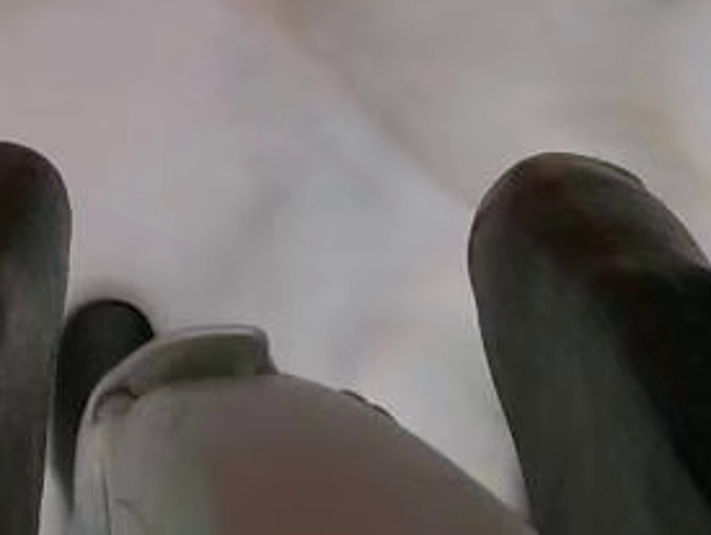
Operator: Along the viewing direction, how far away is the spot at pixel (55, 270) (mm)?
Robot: 100 mm
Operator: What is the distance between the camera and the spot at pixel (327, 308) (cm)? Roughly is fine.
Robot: 64 cm
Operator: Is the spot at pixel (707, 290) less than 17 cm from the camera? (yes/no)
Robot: Yes
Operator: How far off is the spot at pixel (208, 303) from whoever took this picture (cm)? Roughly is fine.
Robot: 62 cm
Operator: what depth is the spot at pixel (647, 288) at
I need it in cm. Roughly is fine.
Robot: 8 cm
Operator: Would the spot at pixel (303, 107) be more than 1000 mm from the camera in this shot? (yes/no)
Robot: No
